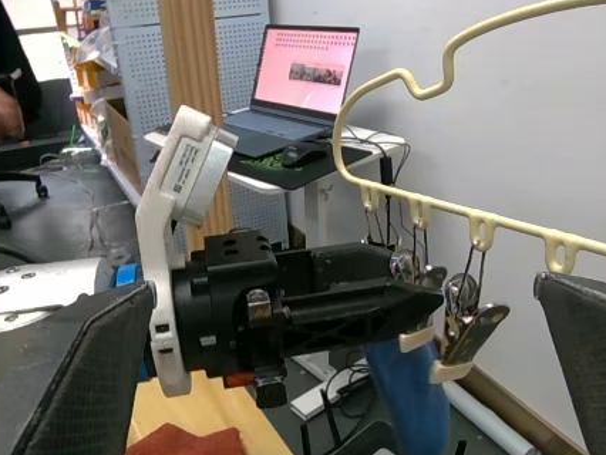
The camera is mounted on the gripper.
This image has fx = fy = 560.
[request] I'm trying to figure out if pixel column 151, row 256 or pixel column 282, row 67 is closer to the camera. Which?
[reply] pixel column 151, row 256
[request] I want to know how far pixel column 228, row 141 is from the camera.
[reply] 216mm
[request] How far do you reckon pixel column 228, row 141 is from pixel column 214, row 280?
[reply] 54mm
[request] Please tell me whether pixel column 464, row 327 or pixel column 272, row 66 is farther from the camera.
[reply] pixel column 272, row 66
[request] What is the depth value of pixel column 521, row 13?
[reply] 195mm
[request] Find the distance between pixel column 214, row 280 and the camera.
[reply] 215mm
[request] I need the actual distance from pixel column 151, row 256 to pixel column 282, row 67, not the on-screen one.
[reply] 1393mm
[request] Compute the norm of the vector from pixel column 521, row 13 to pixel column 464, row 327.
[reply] 120mm
